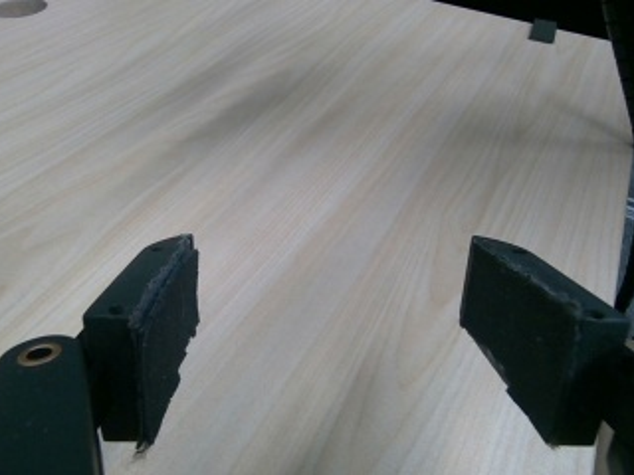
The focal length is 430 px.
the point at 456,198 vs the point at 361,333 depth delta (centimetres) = 6.0
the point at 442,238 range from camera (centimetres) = 22.3
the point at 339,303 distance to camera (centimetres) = 19.3
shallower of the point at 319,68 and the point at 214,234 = point at 214,234
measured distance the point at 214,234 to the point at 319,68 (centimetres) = 18.4
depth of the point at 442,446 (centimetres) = 15.6
